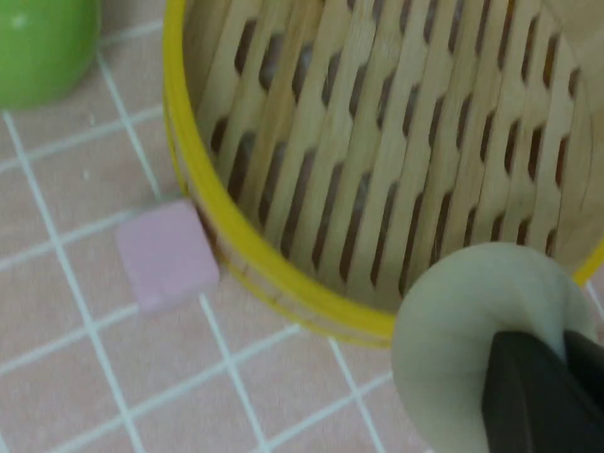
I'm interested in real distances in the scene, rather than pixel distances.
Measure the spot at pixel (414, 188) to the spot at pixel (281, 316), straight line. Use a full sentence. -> Taking depth into account, the spot at pixel (414, 188) and the spot at pixel (281, 316) are 0.089 m apart.
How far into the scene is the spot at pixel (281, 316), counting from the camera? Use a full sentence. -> From where the picture was taken, the spot at pixel (281, 316) is about 0.274 m away.
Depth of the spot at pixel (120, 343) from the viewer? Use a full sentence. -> The distance from the camera to the spot at pixel (120, 343) is 0.257 m.
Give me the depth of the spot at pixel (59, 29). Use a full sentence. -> The spot at pixel (59, 29) has a depth from the camera of 0.225 m.
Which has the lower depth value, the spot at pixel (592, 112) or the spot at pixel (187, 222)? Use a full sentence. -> Of the spot at pixel (592, 112) and the spot at pixel (187, 222), the lower depth value goes to the spot at pixel (187, 222).
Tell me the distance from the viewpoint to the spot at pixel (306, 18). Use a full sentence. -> Measured from the camera, the spot at pixel (306, 18) is 0.280 m away.
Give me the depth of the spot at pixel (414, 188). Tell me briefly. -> The spot at pixel (414, 188) sits 0.272 m from the camera.
